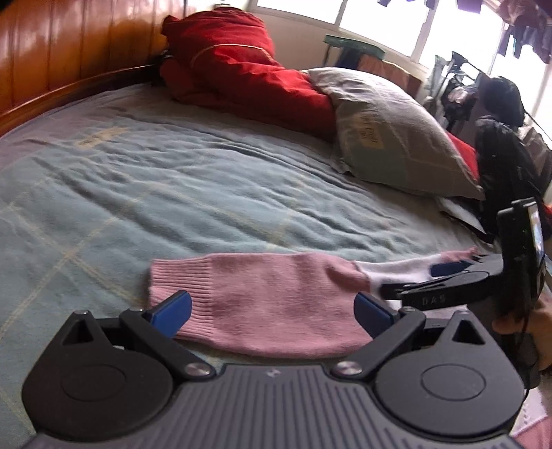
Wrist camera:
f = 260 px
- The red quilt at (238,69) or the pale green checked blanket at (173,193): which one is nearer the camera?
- It looks like the pale green checked blanket is nearer.
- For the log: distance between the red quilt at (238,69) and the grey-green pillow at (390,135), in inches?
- Looks like 16.5 in.
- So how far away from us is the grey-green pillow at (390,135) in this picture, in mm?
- Depth: 526 mm.
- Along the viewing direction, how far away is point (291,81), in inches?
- Looks like 26.4 in.
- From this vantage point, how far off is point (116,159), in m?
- Somewhere near 0.336 m.
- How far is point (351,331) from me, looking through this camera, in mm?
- 212 mm or so.
